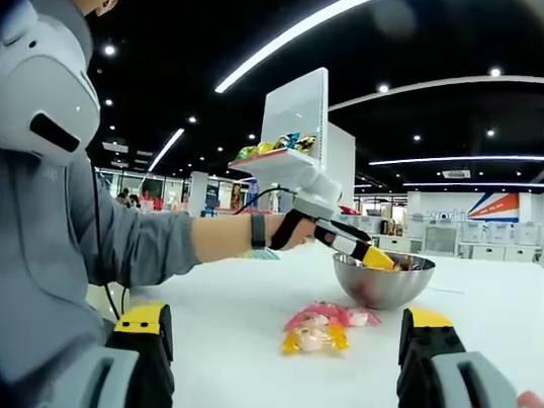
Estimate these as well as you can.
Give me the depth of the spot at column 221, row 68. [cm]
~258.5 centimetres
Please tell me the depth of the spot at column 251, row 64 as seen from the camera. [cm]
~208.6 centimetres
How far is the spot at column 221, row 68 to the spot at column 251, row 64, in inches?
~30.7 inches
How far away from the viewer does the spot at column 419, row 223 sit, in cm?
~192.3 centimetres
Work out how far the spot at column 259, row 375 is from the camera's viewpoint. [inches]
~6.3 inches
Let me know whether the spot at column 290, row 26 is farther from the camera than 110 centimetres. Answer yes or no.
yes
